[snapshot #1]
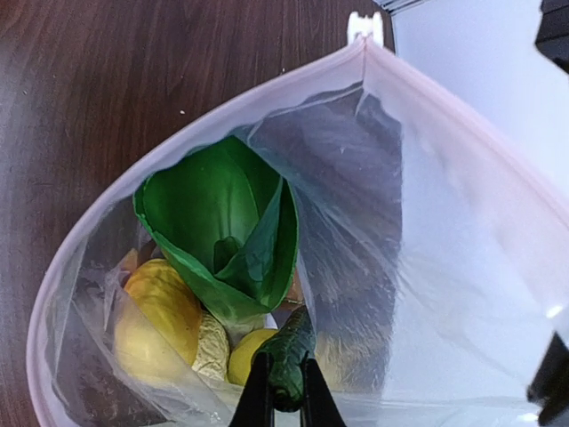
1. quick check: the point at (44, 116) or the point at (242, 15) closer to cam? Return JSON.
{"answer": "point at (44, 116)"}
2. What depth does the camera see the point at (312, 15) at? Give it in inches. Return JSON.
{"answer_in": 15.5}
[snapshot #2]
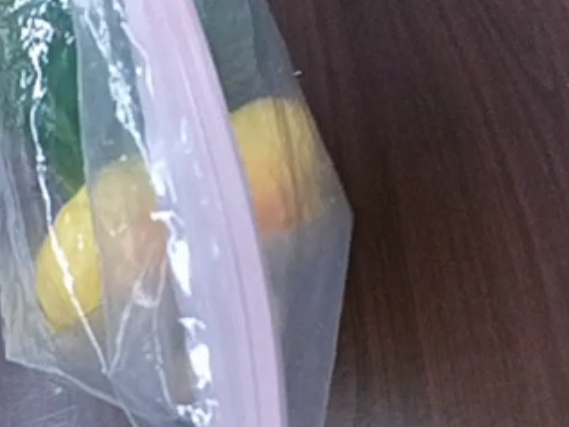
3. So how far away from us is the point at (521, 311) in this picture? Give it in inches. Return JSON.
{"answer_in": 13.6}
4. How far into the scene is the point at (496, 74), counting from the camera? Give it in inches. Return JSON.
{"answer_in": 16.2}
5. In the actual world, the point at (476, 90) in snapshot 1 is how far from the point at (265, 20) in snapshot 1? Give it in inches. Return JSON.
{"answer_in": 15.4}
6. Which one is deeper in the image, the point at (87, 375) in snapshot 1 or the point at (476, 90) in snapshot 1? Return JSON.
{"answer": "point at (476, 90) in snapshot 1"}
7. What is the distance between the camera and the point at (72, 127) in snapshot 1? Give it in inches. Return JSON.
{"answer_in": 8.2}
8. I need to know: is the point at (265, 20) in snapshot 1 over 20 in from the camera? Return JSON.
{"answer": false}
